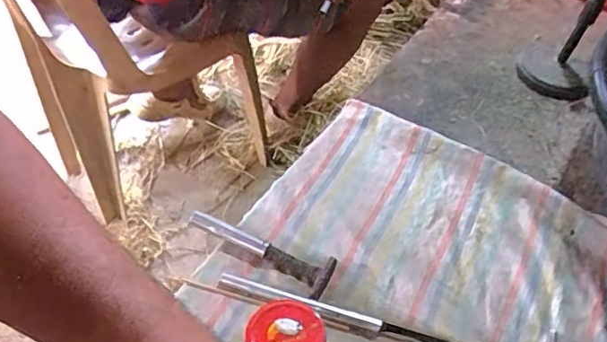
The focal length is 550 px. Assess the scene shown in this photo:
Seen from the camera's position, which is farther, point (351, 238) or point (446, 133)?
point (446, 133)

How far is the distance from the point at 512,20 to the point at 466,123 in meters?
0.29

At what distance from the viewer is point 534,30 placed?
0.88 m

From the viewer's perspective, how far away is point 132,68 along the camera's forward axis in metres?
0.98

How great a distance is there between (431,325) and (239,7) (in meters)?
0.73

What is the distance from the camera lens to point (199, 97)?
1.49m

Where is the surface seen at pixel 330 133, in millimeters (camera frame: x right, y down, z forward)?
(36, -49, 733)

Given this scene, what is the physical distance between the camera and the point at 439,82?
817 mm

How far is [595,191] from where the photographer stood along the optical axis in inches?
27.42

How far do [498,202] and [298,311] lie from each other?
1.033 ft

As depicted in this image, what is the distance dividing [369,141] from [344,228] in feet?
0.48

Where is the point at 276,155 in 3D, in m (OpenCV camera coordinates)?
(-0.066, -0.037, 1.366)

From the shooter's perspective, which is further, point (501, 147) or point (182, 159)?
point (182, 159)

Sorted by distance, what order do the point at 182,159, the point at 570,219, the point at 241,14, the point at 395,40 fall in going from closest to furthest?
the point at 570,219 < the point at 241,14 < the point at 182,159 < the point at 395,40

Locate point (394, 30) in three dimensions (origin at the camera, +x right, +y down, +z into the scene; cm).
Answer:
(27.9, -42.9, 171.9)

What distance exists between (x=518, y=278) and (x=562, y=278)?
0.05m

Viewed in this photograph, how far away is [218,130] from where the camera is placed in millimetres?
1457

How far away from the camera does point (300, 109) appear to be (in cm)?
136.4

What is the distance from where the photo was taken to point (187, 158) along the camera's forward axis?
1433 mm

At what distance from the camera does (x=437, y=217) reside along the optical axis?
636 mm

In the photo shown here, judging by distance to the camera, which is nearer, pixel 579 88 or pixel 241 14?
pixel 579 88

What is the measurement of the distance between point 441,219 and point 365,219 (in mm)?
89

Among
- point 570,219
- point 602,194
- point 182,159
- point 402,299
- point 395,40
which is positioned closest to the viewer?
point 402,299
